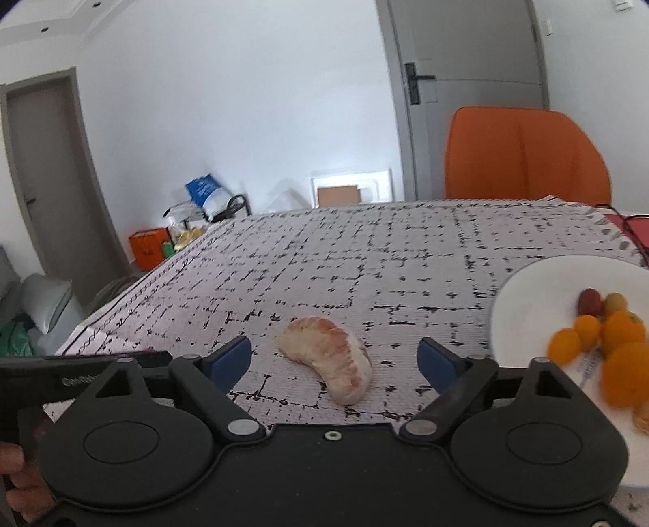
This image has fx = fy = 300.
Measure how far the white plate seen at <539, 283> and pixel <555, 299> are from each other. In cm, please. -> My estimate is 1.9 centimeters.
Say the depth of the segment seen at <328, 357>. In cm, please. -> I'd say 19.7 centimeters.
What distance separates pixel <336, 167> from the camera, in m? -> Roughly 1.673 meters.
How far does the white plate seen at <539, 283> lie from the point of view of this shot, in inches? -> About 7.6 inches.
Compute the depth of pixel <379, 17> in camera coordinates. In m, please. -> 1.161 meters.
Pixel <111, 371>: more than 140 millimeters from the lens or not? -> nope
